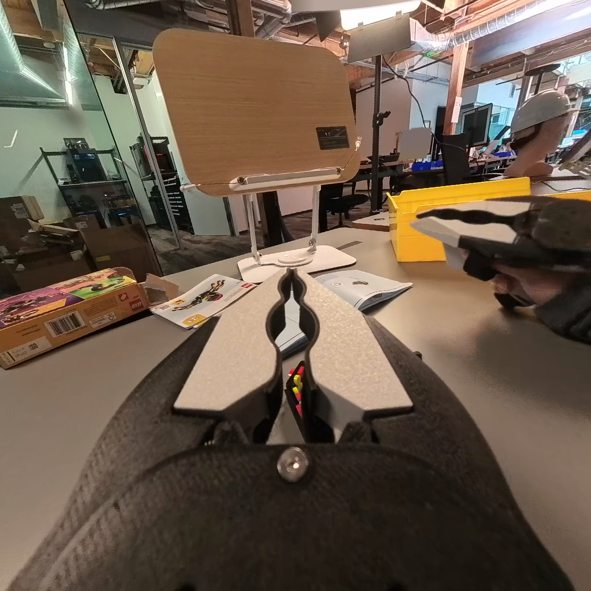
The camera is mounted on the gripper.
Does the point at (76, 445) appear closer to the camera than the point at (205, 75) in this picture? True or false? True.
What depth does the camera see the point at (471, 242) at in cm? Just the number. 23.8
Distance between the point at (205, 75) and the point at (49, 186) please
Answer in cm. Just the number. 499.7
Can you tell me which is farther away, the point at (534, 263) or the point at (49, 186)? point at (49, 186)
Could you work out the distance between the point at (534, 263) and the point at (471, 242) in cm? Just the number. 5.0
